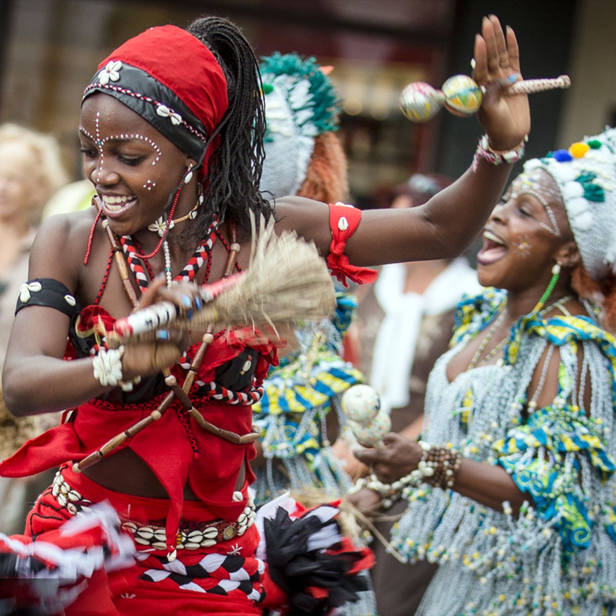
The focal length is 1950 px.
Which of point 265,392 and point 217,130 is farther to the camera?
point 265,392

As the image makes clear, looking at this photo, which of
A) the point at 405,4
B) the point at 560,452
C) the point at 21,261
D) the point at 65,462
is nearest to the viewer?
the point at 65,462

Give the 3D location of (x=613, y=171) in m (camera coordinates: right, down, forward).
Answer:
(1.16, -0.52, 7.40)

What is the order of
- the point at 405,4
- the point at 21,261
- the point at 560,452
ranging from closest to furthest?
the point at 560,452 → the point at 21,261 → the point at 405,4

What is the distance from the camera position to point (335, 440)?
25.7 ft

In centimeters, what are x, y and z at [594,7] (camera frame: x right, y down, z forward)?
(231, -243, 1578)

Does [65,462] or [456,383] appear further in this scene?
[456,383]

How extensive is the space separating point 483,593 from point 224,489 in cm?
265

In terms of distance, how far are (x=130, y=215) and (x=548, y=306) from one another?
3.34m

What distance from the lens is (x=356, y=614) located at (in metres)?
7.40

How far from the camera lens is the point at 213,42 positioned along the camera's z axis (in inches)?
197

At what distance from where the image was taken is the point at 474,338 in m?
8.10

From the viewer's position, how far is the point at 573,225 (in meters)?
7.33

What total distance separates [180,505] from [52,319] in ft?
1.88

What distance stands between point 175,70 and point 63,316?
64 cm

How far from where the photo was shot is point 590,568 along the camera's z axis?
23.2 ft

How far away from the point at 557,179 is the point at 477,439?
3.39 ft

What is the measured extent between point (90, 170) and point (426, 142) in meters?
11.9

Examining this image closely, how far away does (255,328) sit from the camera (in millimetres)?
4348

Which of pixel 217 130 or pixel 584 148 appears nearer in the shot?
pixel 217 130

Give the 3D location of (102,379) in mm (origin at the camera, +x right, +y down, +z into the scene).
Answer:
(-413, 144, 3928)

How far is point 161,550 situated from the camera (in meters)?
4.80

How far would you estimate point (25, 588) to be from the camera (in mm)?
4023
